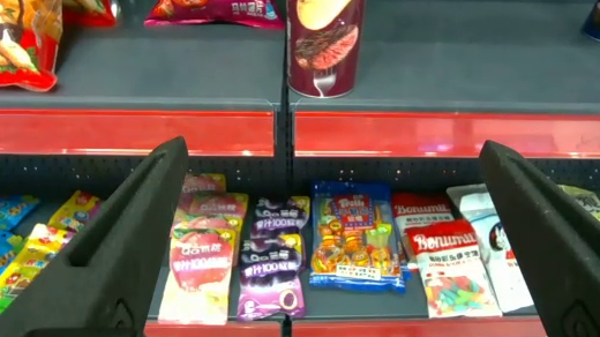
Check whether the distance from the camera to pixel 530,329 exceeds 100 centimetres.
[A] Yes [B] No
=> B
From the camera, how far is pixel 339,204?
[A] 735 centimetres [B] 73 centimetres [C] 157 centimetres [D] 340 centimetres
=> B
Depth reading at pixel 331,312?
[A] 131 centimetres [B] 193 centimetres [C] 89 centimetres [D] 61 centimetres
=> D
